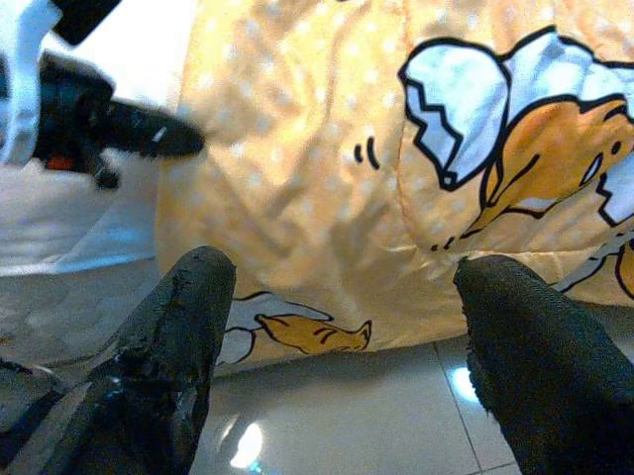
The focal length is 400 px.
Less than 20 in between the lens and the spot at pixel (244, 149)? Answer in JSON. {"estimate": true}
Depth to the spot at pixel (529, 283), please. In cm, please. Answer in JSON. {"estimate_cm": 8.1}
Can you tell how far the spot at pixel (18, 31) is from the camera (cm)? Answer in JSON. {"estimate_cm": 17.1}
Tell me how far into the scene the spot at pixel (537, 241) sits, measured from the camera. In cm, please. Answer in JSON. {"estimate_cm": 41.5}
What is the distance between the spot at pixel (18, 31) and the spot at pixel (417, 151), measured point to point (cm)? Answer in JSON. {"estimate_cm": 26.3}
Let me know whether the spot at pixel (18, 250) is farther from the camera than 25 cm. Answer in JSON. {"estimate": true}
